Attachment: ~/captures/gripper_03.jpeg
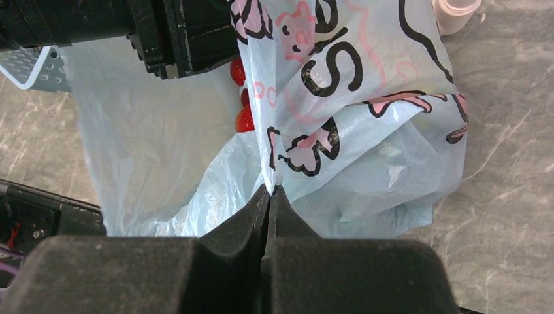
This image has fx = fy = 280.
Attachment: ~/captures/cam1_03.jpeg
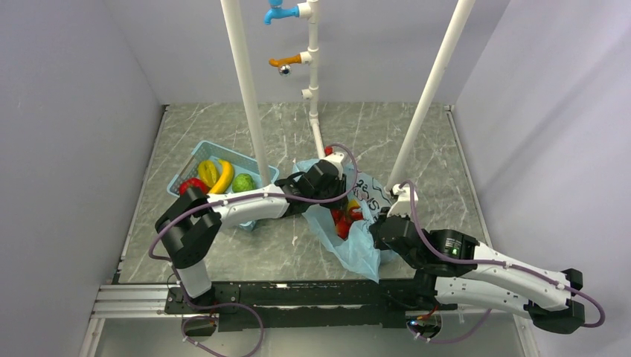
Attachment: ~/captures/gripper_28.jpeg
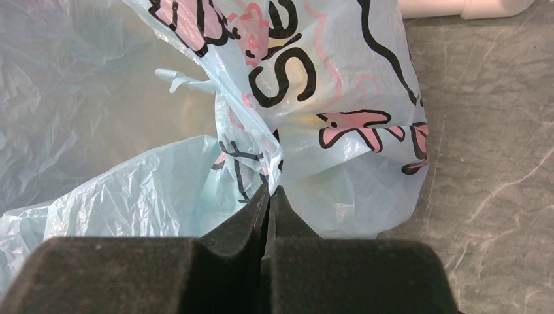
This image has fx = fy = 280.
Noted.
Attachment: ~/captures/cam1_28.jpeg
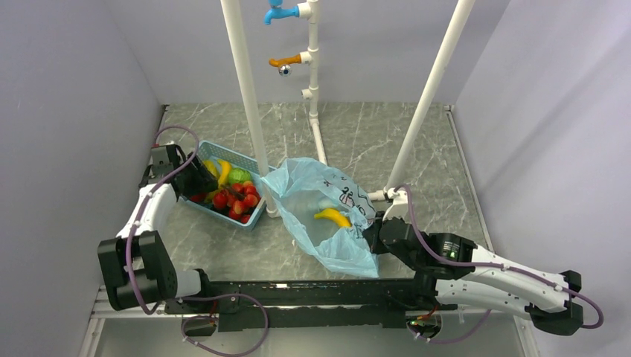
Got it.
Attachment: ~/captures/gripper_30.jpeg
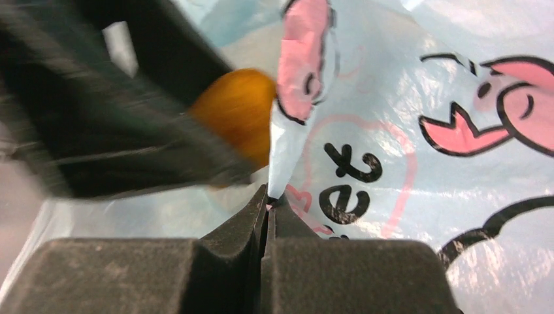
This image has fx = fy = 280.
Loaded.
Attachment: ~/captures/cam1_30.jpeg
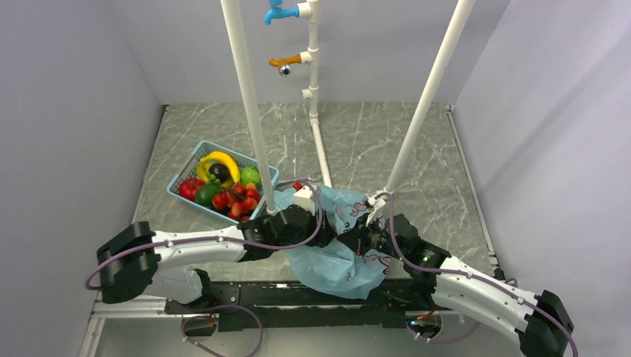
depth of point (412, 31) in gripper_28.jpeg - 26.9cm
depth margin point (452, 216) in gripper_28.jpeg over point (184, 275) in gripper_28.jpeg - 22.0cm
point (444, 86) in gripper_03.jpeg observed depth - 19.0cm
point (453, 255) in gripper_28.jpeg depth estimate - 25.0cm
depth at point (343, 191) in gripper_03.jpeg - 18.7cm
